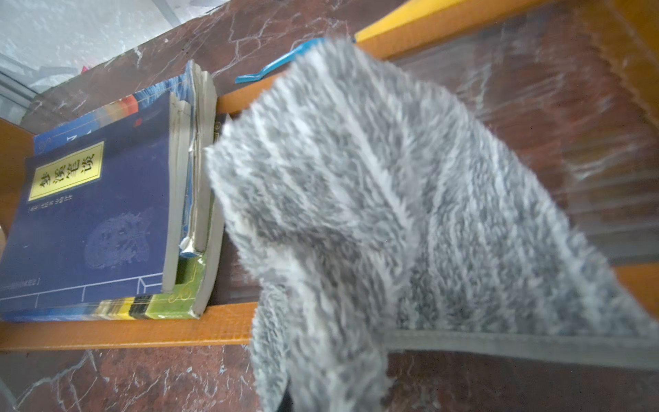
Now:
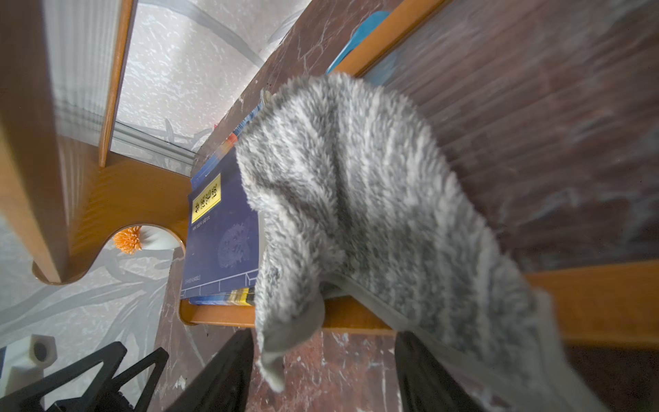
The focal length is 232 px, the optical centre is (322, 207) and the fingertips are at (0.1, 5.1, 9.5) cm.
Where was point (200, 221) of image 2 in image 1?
[49, 200]
